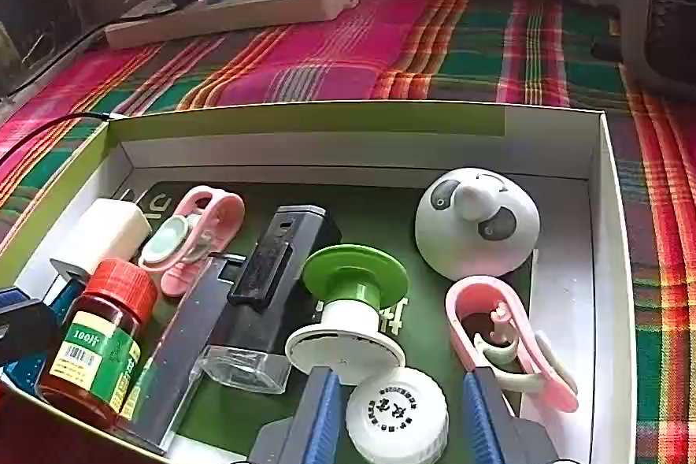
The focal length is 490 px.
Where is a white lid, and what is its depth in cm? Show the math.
Position in the image: (397, 413)
Edge pixels: (350, 437), (447, 409)
Size in pixels = sqrt((447 - 350)**2 + (437 - 409)**2) = 101 px
True size ~ 2.6 cm
Depth = focal length * true size / size in pixels = 490 * 2.6 / 101 = 12.6 cm
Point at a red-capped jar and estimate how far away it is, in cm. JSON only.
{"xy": [87, 377], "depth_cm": 12.7}
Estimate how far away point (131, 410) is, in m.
0.138
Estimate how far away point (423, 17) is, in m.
0.337
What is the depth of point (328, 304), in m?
0.138
